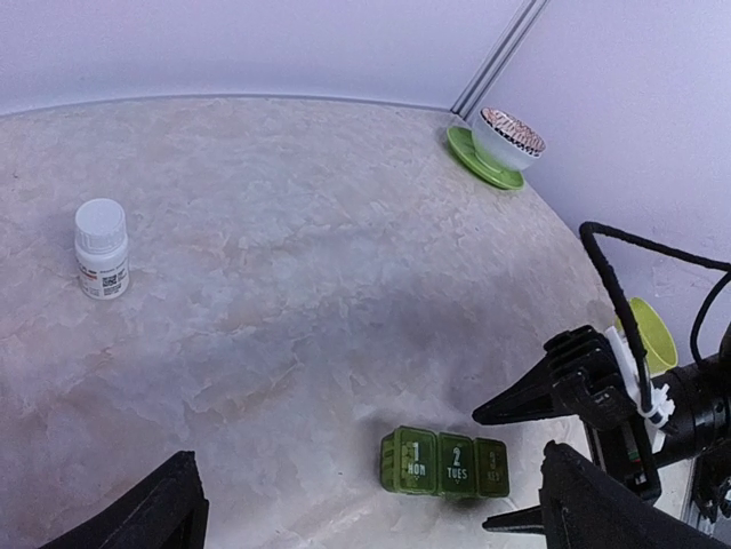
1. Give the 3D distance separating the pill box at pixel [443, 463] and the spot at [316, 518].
0.082 meters
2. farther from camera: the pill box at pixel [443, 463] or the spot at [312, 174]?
the spot at [312, 174]
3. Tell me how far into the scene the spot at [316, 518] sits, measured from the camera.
0.193 meters
